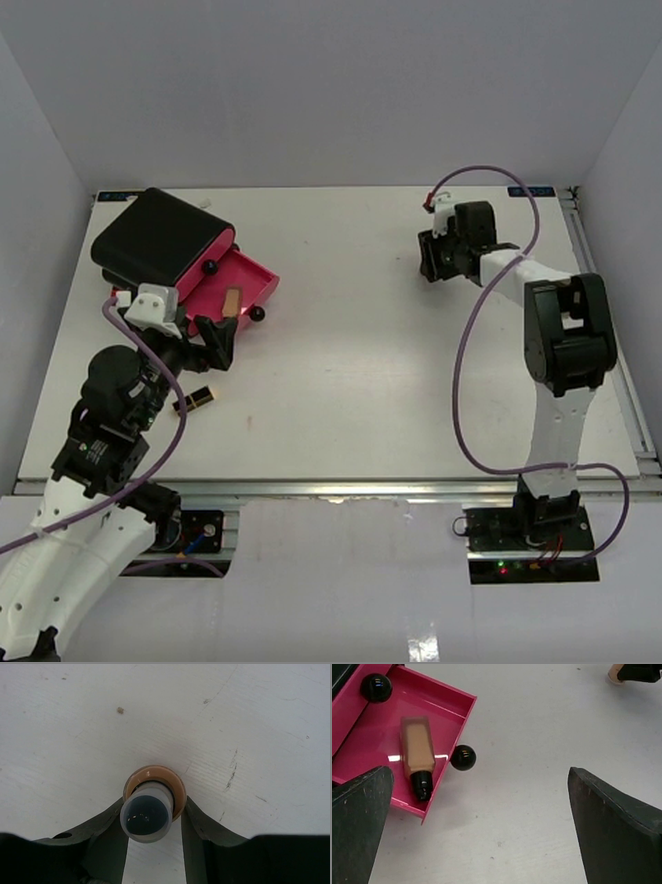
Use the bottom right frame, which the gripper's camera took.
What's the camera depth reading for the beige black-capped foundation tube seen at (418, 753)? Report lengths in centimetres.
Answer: 35.1 cm
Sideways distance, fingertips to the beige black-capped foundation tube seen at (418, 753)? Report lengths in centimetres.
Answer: 7.3 cm left
